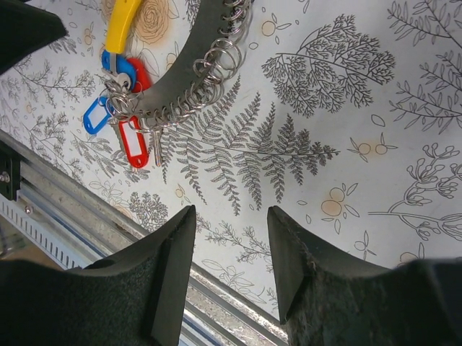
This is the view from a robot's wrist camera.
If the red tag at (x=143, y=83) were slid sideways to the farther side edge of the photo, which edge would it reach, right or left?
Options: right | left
right
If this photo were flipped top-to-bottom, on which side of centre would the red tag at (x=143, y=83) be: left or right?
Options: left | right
left
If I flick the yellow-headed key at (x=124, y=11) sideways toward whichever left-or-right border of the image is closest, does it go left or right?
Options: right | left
left
